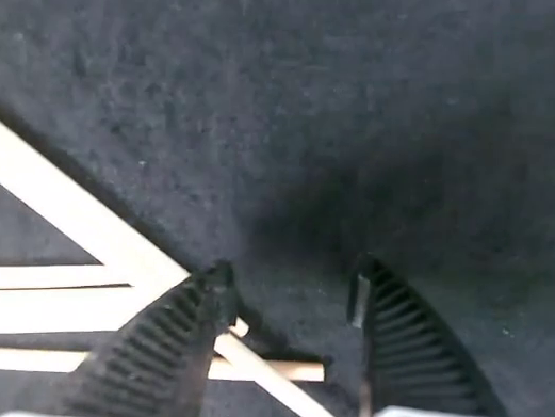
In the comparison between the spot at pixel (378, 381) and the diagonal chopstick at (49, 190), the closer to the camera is the spot at pixel (378, 381).
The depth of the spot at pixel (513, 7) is 4.2 in.
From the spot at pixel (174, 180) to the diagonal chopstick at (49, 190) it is 1.3 in.
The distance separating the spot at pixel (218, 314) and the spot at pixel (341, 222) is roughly 1.6 in.
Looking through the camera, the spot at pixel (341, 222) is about 5.0 in away.
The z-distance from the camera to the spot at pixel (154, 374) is 3.6 in.
